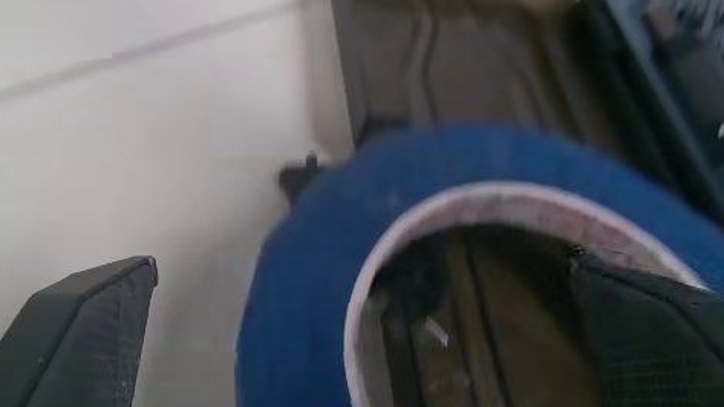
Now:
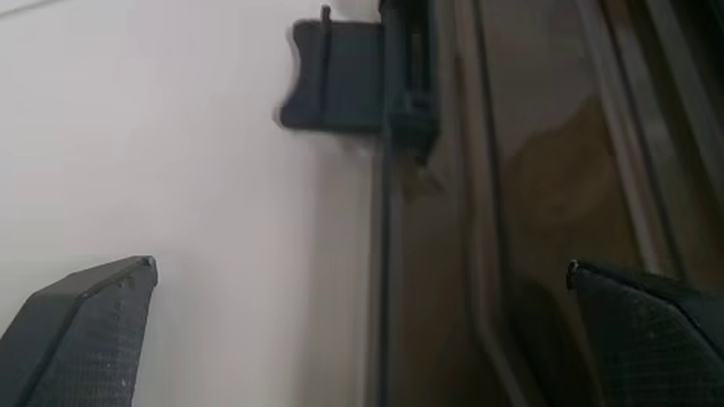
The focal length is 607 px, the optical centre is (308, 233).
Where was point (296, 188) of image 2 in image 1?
hidden
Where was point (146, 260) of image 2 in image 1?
on the gripper
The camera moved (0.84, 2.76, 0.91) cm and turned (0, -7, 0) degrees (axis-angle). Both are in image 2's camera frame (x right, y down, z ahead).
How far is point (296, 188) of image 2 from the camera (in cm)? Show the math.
Same point in image 1: hidden, so can't triangulate
Depth by eye ≈ 12.3 cm
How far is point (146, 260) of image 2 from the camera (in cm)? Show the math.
Same point in image 1: it moves with the camera, so can't triangulate
Depth by eye ≈ 10.2 cm
